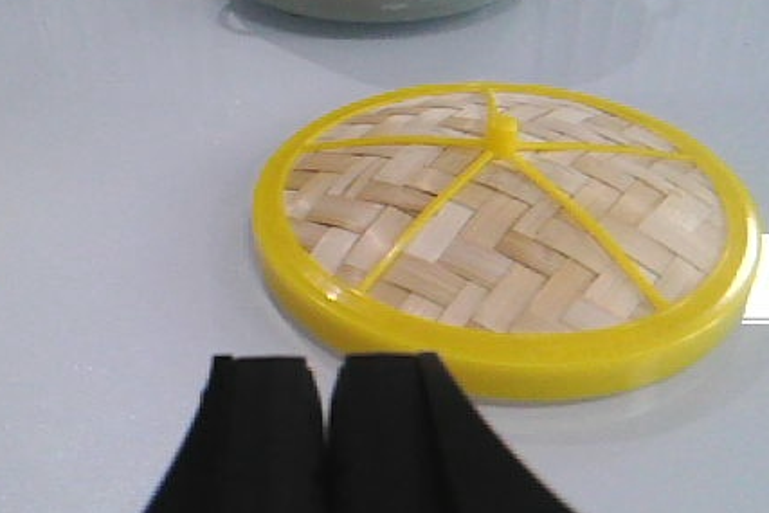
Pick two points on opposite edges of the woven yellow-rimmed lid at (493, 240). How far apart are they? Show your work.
Real size ≈ 20.4 cm
Opposite edges: (254, 221), (755, 261)
Size in the image = √((755 − 254)² + (261 − 221)²) = 503 px
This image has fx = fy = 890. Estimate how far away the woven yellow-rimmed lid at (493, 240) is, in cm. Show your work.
Distance from the camera = focal length × real size / size in the image = 890 × 20.4 / 503 = 36.1 cm
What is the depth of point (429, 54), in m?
0.571
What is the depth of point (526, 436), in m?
0.306
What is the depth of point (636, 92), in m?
0.520
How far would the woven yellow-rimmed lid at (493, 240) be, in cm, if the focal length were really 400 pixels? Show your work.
Distance from the camera = focal length × real size / size in the image = 400 × 20.4 / 503 = 16.2 cm
